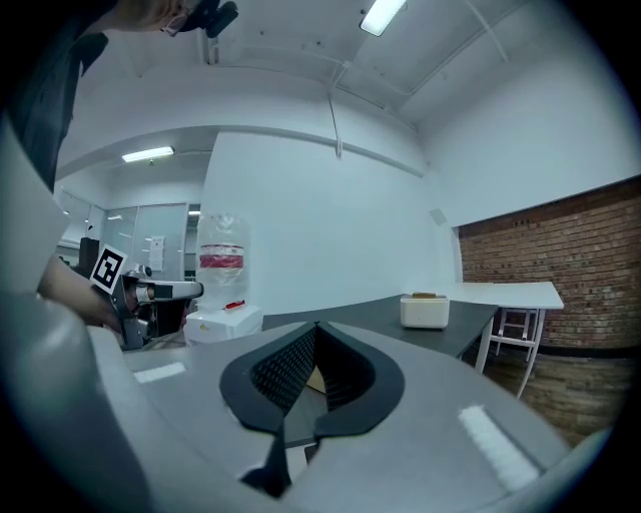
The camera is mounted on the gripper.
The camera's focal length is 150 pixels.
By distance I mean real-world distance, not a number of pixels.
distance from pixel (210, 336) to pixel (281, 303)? 463 mm
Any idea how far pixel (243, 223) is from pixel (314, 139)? 985 mm
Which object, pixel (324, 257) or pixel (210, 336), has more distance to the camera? pixel (324, 257)
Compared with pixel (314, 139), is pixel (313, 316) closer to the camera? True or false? true
